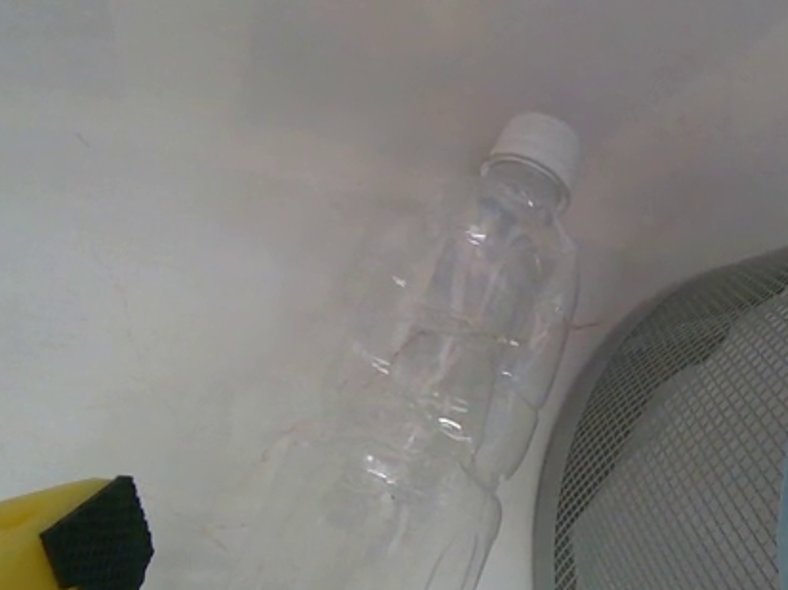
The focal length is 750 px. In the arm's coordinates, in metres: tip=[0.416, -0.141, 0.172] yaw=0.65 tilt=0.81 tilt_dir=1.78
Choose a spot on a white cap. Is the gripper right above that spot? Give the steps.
White cap: pixel (539, 142)
Spot straight below the gripper: (304, 472)
Offset right in the image ≈ 0.063 m
Offset up in the image ≈ 0.103 m
Image right, in the arm's axes = (cos(yaw), sin(yaw)) = (cos(0.65), sin(0.65)) = (0.796, 0.605)
Image up, in the arm's axes = (-sin(yaw), cos(yaw)) = (-0.605, 0.796)
Move = offset right × image right + offset up × image up = 0.063 × (0.796, 0.605) + 0.103 × (-0.605, 0.796) = (-0.012, 0.120) m
Goal = tip + move = (0.416, -0.141) + (-0.012, 0.120) = (0.404, -0.021) m
Length of the move = √((-0.012)² + 0.120²) = 0.121 m
Lined up (within 0.02 m)? 0.121 ≥ 0.02, so no
